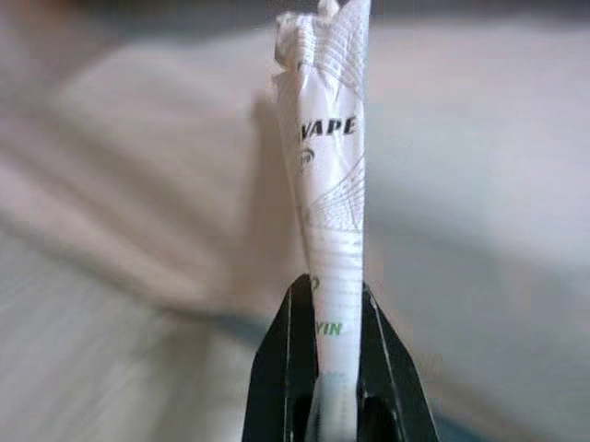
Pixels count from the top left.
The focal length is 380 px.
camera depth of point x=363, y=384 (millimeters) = 67
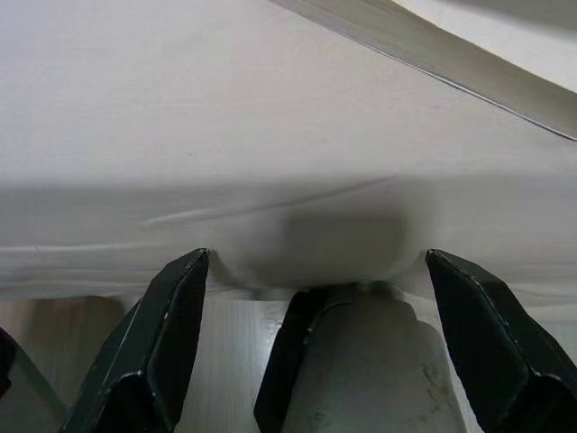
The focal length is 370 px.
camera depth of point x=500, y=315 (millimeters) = 78
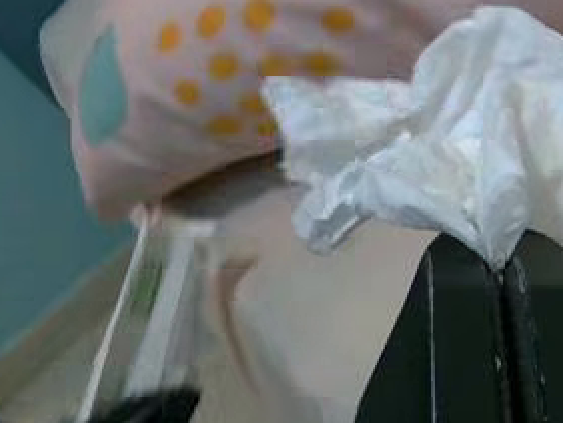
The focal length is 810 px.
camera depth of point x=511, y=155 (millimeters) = 107
